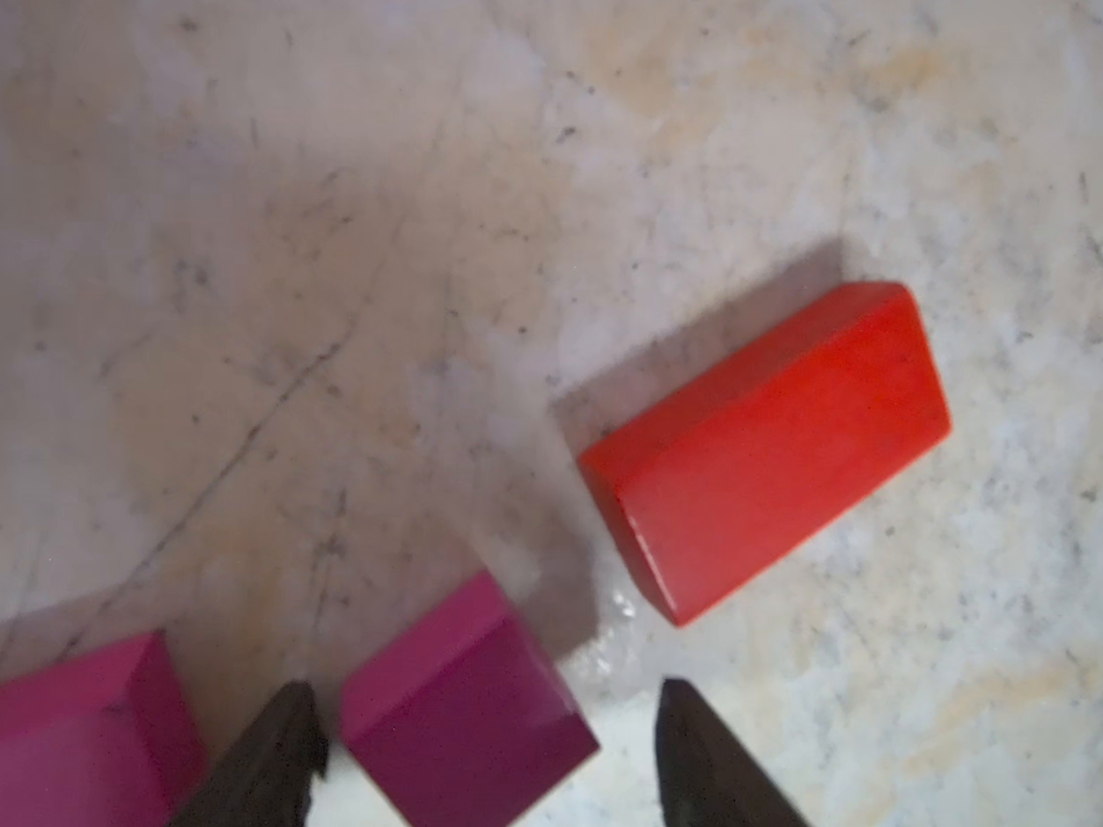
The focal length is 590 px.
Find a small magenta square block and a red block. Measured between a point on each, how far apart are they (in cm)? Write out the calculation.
Small magenta square block: at (464, 729), depth ≈ 9.1 cm
Red block: at (792, 429), depth ≈ 9.8 cm
Gap in the image plane ≈ 6.9 cm
Depth gap = 9.8 - 9.1 = 0.7 cm
Straight-line distance = √(gap in the image plane² + depth gap²) = √(6.9² + 0.7²) = 6.9 cm
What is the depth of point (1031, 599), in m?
0.133
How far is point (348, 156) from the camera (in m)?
0.089
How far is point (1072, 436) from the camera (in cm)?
12.9
